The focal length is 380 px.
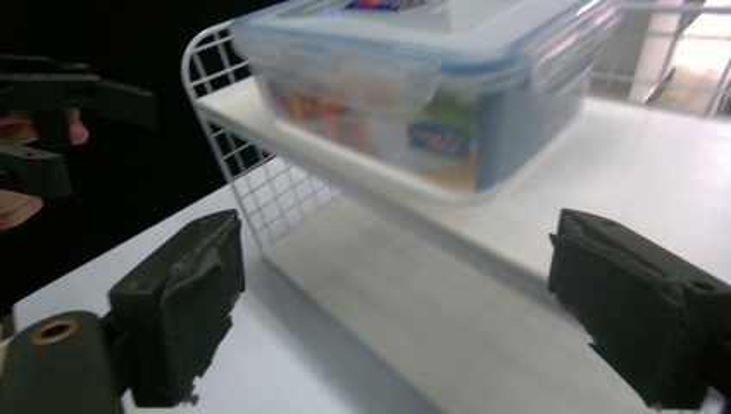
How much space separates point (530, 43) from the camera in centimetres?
13.3

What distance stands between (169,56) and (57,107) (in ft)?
2.95

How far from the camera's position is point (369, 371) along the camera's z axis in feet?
1.07

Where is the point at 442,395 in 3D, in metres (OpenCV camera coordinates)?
(0.060, 0.146, 0.287)

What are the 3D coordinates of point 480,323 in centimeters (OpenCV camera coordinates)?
(10.1, 10.2, 32.8)

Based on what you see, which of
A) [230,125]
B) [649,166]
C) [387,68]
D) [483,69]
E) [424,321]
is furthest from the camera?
[424,321]

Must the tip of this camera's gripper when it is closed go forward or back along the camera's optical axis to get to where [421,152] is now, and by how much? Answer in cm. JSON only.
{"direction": "forward", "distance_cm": 5.6}

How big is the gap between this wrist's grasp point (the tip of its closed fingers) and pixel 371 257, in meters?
0.30

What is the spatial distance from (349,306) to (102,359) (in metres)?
0.32

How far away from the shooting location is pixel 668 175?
16.8cm

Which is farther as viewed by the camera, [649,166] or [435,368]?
[435,368]

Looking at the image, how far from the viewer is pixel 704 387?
65 millimetres

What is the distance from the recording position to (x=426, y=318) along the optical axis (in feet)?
1.12

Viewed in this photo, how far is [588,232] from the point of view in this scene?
8.3cm

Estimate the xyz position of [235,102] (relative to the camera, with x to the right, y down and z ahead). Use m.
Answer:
(-0.109, -0.087, 0.314)

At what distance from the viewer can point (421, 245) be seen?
1.347 ft

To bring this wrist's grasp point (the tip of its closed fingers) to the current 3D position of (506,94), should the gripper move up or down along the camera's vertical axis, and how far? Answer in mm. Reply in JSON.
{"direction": "up", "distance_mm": 48}

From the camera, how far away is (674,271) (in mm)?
66

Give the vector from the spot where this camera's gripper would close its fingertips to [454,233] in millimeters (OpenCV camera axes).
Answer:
(29, 5, 46)

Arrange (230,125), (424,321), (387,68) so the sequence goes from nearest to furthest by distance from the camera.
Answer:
(387,68) → (230,125) → (424,321)

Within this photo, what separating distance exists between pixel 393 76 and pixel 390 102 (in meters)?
0.01

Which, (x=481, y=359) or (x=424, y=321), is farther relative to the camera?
(x=424, y=321)

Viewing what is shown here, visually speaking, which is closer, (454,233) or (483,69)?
(483,69)

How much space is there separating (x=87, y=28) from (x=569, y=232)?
111.2 centimetres

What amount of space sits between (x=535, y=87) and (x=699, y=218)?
0.08 m

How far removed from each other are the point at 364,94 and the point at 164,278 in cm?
12.9

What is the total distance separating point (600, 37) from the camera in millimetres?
178
